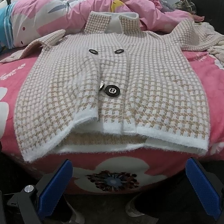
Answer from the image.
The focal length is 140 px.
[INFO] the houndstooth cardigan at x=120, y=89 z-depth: 10.1 in.
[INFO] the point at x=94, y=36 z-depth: 20.4 in.
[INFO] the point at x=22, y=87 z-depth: 11.3 in.
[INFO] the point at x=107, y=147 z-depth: 8.5 in.
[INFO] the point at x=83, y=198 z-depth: 22.7 in.
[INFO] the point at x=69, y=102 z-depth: 9.4 in.
